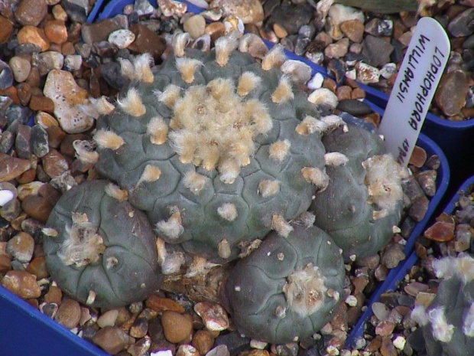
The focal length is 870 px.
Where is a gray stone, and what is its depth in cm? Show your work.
Location: (39, 141)
Edge pixels: (37, 124), (40, 157)
Size in the image = √((40 - 37)² + (157 - 124)²) = 33 px
True size ≈ 1.5 cm
Distance from the camera = focal length × true size / size in the image = 870 × 1.5 / 33 = 39.5 cm
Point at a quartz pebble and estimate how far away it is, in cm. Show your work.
Location: (212, 315)
Edge pixels: (196, 303), (227, 328)
Size in the image = √((227 - 196)² + (328 - 303)²) = 40 px
True size ≈ 1.7 cm
Distance from the camera = focal length × true size / size in the image = 870 × 1.7 / 40 = 37.0 cm
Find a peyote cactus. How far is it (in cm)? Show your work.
Location: (214, 148)
Edge pixels: (102, 115), (326, 180)
Size in the image = √((326 - 102)² + (180 - 115)²) = 233 px
True size ≈ 9.0 cm
Distance from the camera = focal length × true size / size in the image = 870 × 9.0 / 233 = 33.6 cm
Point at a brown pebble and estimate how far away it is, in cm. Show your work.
Location: (163, 304)
Edge pixels: (146, 301), (183, 308)
Size in the image = √((183 - 146)² + (308 - 301)²) = 38 px
True size ≈ 1.6 cm
Distance from the camera = focal length × true size / size in the image = 870 × 1.6 / 38 = 36.6 cm
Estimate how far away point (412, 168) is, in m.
0.41
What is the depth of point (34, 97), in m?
0.39
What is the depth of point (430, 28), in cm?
35.1
